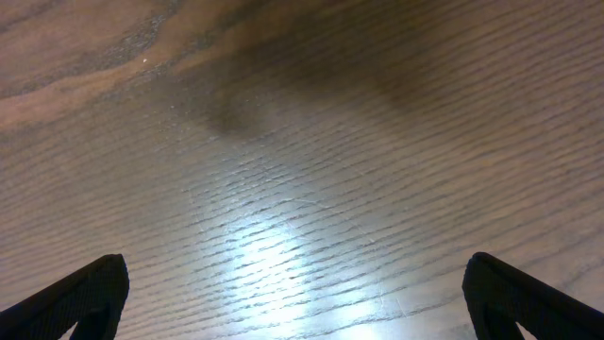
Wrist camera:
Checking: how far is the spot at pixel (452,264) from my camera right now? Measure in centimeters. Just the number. 16.4
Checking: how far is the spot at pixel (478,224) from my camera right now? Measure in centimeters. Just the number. 15.8
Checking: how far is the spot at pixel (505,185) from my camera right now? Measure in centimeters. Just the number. 15.3
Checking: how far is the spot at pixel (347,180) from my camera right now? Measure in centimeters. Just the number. 15.8
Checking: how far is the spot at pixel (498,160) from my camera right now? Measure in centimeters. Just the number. 15.1
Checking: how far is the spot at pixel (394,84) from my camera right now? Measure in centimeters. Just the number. 14.6
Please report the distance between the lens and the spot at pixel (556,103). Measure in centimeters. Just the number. 14.3
